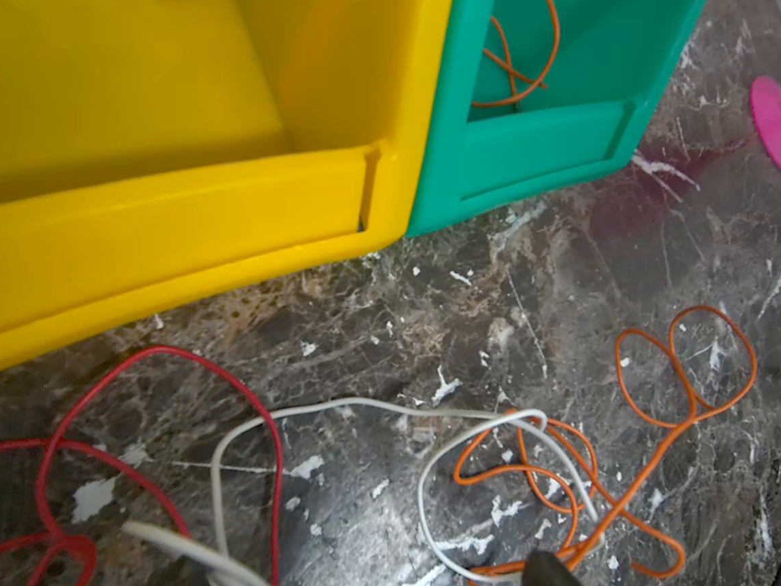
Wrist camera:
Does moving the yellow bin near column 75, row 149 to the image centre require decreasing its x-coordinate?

no

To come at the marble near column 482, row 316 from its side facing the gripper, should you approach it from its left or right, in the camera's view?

left

